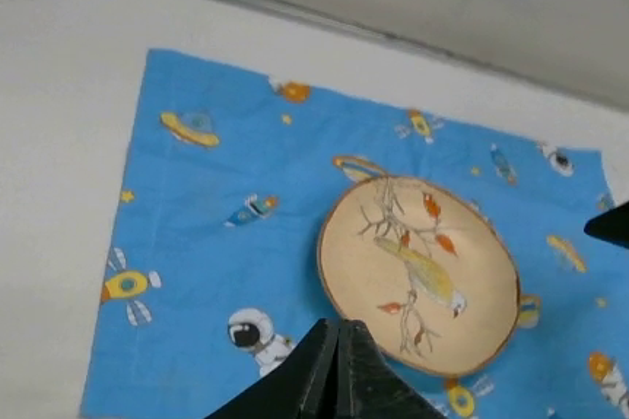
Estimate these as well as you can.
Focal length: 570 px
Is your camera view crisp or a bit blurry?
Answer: A bit blurry
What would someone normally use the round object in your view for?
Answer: Serving or holding food
Where does the plate @ (418, 275) sit laterally compared with the fingertips? (in meters)
Answer: Best guess: 0.060 m right.
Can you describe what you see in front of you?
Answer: A round plate decorated with a bird and branches sits on a blue space-themed cloth spread over a white surface, with dark gripper parts at the edge of the view.
